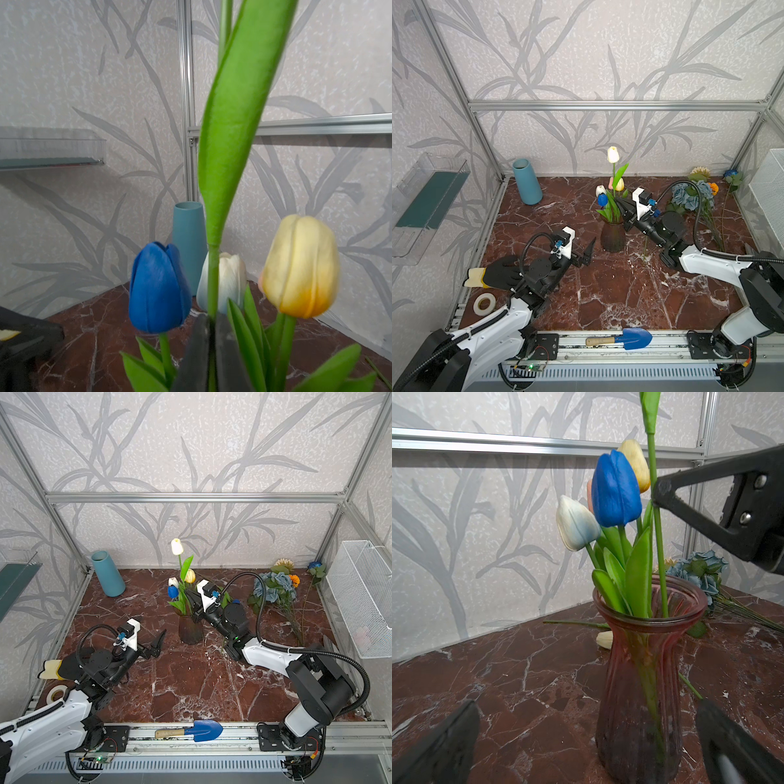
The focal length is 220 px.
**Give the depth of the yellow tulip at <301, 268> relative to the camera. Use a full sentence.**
The yellow tulip at <301, 268> sits 3.6 inches from the camera.

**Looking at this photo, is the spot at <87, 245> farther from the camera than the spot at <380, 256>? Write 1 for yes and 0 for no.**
1

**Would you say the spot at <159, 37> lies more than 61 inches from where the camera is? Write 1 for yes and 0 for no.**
0

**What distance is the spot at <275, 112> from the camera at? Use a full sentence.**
The estimated depth of the spot at <275, 112> from the camera is 20.2 inches.

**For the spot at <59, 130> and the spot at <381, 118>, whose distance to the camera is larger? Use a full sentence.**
Of the spot at <59, 130> and the spot at <381, 118>, the more distant from the viewpoint is the spot at <59, 130>.

